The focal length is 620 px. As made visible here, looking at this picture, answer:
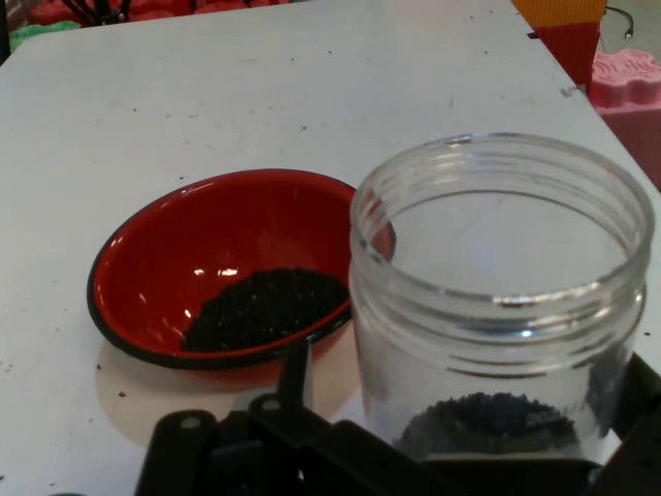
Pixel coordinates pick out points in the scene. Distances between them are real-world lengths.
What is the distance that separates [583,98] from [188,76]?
38.1 cm

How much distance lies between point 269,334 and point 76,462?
112 mm

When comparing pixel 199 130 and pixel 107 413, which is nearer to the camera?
pixel 107 413

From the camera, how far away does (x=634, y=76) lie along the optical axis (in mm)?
963

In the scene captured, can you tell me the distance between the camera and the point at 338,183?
361 mm

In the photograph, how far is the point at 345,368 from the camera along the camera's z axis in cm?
33.0

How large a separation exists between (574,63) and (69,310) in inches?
31.13

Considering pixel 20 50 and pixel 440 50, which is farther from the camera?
pixel 20 50

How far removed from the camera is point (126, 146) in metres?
0.548

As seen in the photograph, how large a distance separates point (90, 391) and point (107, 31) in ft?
1.892

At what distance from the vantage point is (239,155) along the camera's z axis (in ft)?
1.688

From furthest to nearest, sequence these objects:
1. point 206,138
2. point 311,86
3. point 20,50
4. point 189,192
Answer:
point 20,50
point 311,86
point 206,138
point 189,192

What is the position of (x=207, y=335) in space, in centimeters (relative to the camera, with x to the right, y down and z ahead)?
(-6.8, 4.8, 34.6)

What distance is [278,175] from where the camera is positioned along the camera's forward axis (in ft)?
1.233

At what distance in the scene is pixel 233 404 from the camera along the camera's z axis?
12.64 inches

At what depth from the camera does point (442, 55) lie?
620 mm

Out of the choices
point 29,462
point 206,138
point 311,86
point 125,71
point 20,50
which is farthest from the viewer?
point 20,50

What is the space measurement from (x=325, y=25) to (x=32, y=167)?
35.9 cm

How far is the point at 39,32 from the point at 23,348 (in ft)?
2.411

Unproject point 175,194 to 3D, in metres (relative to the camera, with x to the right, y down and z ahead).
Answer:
(-0.092, -0.032, 0.370)

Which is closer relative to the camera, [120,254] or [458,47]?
[120,254]

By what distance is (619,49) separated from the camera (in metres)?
1.776

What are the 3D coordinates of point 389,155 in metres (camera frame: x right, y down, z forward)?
(0.047, -0.073, 0.489)
